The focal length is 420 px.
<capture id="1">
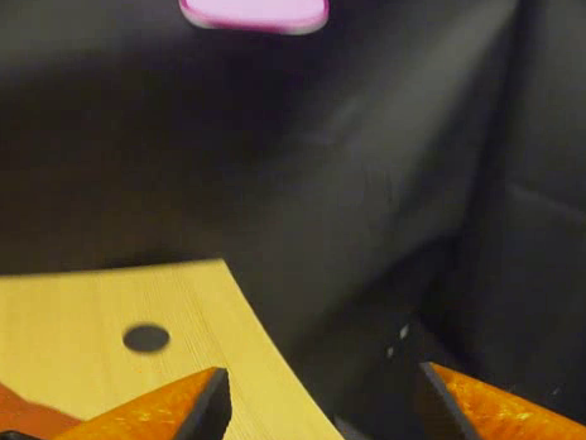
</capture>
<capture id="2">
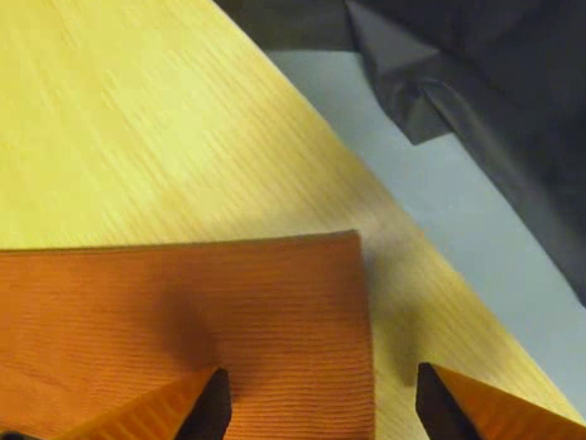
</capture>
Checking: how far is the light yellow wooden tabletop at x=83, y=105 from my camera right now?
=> 146 mm
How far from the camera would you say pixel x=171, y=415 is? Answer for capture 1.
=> 106 mm
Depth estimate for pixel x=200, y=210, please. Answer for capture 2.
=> 143 mm
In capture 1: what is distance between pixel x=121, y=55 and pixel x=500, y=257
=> 692 mm
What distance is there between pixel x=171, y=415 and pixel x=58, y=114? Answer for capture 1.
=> 439 mm
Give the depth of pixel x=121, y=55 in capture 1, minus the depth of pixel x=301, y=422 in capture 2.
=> 281 mm
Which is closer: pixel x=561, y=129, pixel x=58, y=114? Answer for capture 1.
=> pixel x=58, y=114
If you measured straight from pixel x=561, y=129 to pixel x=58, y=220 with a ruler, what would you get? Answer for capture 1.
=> 772 mm
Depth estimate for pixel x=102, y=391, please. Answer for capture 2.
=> 148 mm
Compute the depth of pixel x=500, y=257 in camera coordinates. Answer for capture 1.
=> 659 mm
